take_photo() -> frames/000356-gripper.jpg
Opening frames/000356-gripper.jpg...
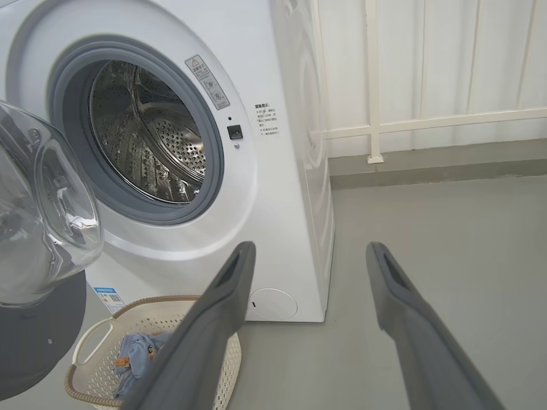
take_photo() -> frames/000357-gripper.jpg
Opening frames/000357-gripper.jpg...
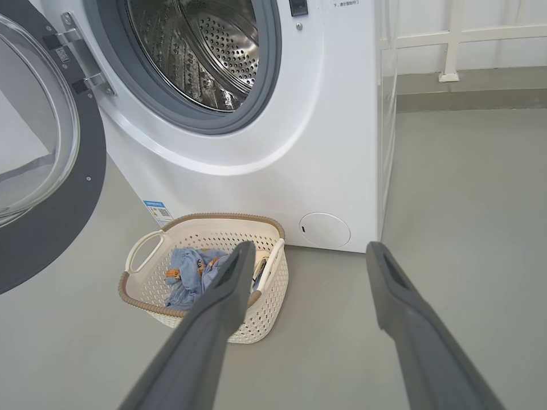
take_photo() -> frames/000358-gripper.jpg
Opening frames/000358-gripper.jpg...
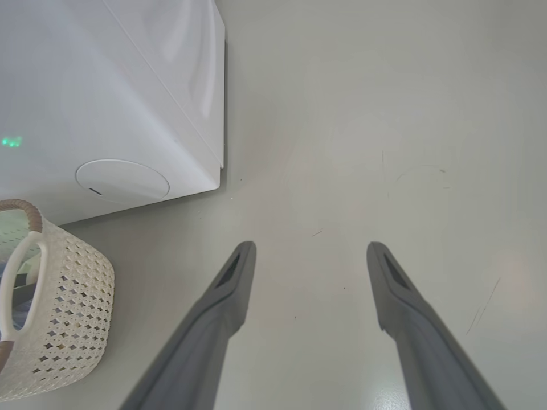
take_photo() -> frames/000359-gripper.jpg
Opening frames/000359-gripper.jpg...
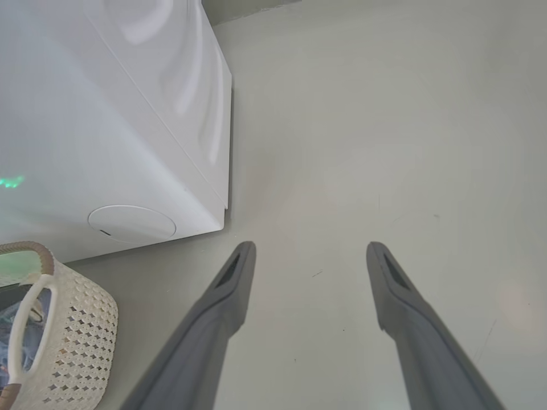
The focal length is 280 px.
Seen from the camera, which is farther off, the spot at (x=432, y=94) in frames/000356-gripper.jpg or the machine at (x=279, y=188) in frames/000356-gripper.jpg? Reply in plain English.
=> Of the spot at (x=432, y=94) in frames/000356-gripper.jpg and the machine at (x=279, y=188) in frames/000356-gripper.jpg, the more distant from the viewpoint is the spot at (x=432, y=94) in frames/000356-gripper.jpg.
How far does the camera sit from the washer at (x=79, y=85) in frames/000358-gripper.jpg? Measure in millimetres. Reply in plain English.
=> The washer at (x=79, y=85) in frames/000358-gripper.jpg appears at a camera distance of 241 millimetres.
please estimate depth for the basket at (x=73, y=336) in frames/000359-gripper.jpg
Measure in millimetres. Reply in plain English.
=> Judging by eye, the basket at (x=73, y=336) in frames/000359-gripper.jpg is 331 millimetres from the camera.
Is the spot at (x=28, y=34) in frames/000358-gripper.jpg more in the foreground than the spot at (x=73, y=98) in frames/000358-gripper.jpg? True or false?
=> true
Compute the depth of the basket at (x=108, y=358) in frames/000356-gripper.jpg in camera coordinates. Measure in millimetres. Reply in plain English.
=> The basket at (x=108, y=358) in frames/000356-gripper.jpg has a depth from the camera of 577 millimetres.
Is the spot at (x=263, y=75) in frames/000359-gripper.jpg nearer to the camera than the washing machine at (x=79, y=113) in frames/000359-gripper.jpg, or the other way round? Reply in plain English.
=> Comparing the washing machine at (x=79, y=113) in frames/000359-gripper.jpg with the spot at (x=263, y=75) in frames/000359-gripper.jpg, the nearer to the camera is the washing machine at (x=79, y=113) in frames/000359-gripper.jpg.
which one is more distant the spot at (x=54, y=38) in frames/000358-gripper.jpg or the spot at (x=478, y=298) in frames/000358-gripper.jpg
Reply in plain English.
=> Given the spot at (x=54, y=38) in frames/000358-gripper.jpg and the spot at (x=478, y=298) in frames/000358-gripper.jpg, the farther one from the lens is the spot at (x=478, y=298) in frames/000358-gripper.jpg.
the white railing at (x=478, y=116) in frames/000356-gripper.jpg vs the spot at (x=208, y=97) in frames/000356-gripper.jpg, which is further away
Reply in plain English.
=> As for the white railing at (x=478, y=116) in frames/000356-gripper.jpg and the spot at (x=208, y=97) in frames/000356-gripper.jpg, the farther away is the white railing at (x=478, y=116) in frames/000356-gripper.jpg.
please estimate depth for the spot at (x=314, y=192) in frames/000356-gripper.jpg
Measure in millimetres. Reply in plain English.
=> The spot at (x=314, y=192) in frames/000356-gripper.jpg is at a depth of 574 millimetres.
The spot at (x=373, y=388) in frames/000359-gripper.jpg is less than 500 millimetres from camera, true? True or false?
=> true
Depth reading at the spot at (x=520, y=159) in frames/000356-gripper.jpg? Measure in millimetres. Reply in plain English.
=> The spot at (x=520, y=159) in frames/000356-gripper.jpg lies at roughly 977 millimetres from the camera.
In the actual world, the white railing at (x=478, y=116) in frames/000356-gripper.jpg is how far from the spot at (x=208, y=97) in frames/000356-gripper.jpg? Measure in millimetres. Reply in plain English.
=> distance from the white railing at (x=478, y=116) in frames/000356-gripper.jpg to the spot at (x=208, y=97) in frames/000356-gripper.jpg is roughly 1097 millimetres
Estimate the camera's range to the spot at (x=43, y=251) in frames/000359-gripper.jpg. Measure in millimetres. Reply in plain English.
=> The distance between the camera and the spot at (x=43, y=251) in frames/000359-gripper.jpg comes out to 338 millimetres.
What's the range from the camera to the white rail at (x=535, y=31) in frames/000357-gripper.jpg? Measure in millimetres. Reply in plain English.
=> The distance from the camera to the white rail at (x=535, y=31) in frames/000357-gripper.jpg is 792 millimetres.
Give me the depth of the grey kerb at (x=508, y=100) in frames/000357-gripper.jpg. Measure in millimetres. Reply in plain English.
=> From the lens, the grey kerb at (x=508, y=100) in frames/000357-gripper.jpg is about 858 millimetres away.
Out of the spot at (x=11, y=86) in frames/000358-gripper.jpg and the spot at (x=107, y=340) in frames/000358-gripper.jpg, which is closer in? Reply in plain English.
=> Depth-wise, of the spot at (x=11, y=86) in frames/000358-gripper.jpg and the spot at (x=107, y=340) in frames/000358-gripper.jpg, the nearer is the spot at (x=11, y=86) in frames/000358-gripper.jpg.
